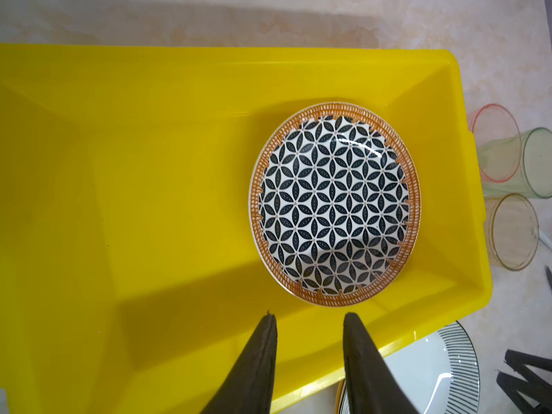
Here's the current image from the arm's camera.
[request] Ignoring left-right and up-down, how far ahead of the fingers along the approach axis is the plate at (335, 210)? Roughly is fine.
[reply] 18 centimetres
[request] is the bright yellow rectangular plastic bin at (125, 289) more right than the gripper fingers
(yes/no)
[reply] No
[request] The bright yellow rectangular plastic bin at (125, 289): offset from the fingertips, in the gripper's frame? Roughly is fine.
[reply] Left: 17 centimetres, down: 8 centimetres, forward: 10 centimetres
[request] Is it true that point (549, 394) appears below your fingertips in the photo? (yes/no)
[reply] Yes
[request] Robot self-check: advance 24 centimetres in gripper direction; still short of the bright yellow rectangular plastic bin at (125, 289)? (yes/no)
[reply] No
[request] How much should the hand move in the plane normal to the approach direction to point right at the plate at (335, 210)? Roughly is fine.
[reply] Right: 4 centimetres, down: 5 centimetres
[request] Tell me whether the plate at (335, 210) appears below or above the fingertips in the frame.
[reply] Above
